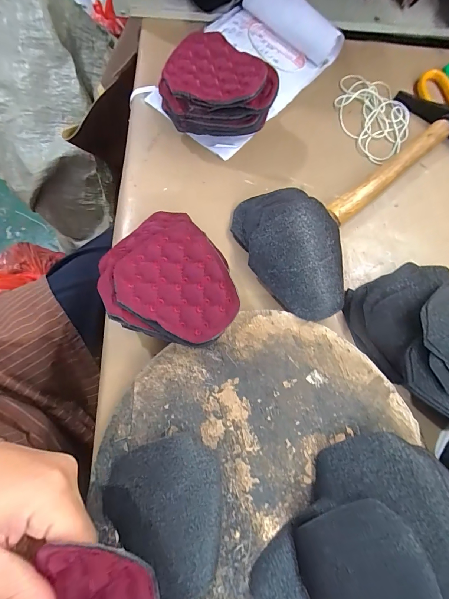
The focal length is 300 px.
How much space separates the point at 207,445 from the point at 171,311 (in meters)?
0.114

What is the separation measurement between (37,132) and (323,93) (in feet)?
1.981

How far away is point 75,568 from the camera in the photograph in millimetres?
156

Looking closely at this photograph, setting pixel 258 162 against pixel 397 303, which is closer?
pixel 397 303

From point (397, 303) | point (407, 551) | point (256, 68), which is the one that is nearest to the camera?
point (407, 551)

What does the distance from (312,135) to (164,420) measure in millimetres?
353

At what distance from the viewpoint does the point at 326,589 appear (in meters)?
0.207

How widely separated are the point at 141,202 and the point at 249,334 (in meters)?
0.184

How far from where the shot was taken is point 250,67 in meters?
0.295

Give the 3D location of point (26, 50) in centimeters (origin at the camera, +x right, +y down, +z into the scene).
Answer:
(-39.9, -50.1, 60.0)

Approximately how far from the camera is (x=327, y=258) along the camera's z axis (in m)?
0.287

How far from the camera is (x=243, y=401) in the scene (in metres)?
0.257

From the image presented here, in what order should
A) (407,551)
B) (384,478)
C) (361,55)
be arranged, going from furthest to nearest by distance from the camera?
(361,55)
(384,478)
(407,551)

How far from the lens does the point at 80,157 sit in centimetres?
65.7

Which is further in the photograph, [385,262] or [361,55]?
[361,55]

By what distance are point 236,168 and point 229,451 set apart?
291 mm

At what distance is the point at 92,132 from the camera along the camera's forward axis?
0.512m

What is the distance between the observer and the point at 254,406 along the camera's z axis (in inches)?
10.07

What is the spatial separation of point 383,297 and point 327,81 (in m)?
0.296

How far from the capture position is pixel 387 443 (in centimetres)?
23.7

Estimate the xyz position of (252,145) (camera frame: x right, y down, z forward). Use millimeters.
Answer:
(32, -179, 347)

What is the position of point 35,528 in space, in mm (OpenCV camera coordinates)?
(-99, 120, 156)

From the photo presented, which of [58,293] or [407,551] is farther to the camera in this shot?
[58,293]
